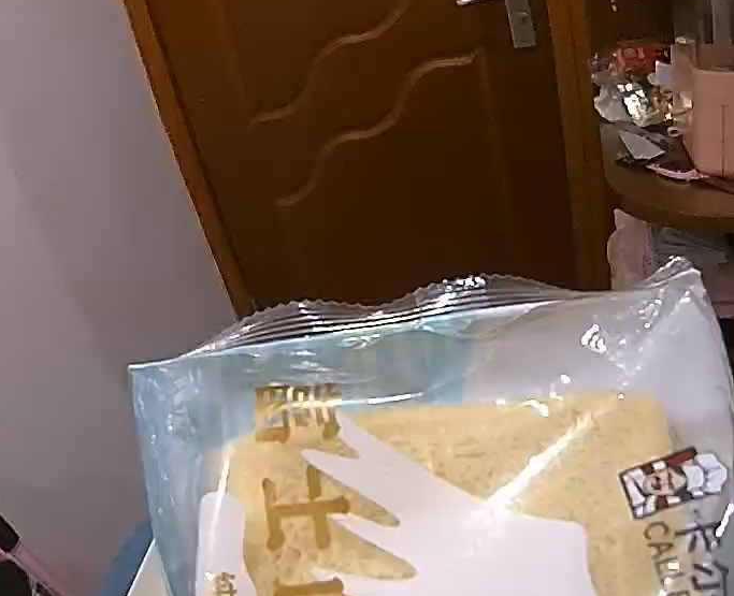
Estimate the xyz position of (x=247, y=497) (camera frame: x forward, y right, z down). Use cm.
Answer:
(11.7, -2.3, 3.6)

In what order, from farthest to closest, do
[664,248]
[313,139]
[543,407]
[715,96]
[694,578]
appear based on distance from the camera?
[313,139] → [664,248] → [715,96] → [543,407] → [694,578]

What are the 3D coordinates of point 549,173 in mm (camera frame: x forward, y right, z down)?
(1301, 361, -267)

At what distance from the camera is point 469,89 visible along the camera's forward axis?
1257mm

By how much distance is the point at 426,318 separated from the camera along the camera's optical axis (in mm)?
132

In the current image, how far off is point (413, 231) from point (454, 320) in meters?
1.34

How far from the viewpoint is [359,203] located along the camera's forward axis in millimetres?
1456

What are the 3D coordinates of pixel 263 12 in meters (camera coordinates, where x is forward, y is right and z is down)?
(1.269, -0.225, -0.603)

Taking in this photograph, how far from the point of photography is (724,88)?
68.4 cm

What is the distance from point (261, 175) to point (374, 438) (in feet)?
4.65

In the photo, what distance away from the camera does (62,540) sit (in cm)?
103.5

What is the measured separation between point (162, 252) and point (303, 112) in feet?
1.39

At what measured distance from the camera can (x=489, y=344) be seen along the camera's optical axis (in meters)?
0.13

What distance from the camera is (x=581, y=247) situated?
134.7cm

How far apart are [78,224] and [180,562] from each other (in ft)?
3.90

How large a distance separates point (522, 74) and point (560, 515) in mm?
1227

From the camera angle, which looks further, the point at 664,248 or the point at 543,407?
the point at 664,248

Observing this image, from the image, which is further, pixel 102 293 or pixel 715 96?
pixel 102 293

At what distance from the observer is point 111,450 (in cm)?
119.5

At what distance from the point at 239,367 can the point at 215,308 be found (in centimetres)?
149.7

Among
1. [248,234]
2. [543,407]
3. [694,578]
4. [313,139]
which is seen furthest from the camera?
[248,234]

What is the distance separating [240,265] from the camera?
162.3cm

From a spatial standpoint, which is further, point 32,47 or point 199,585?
point 32,47
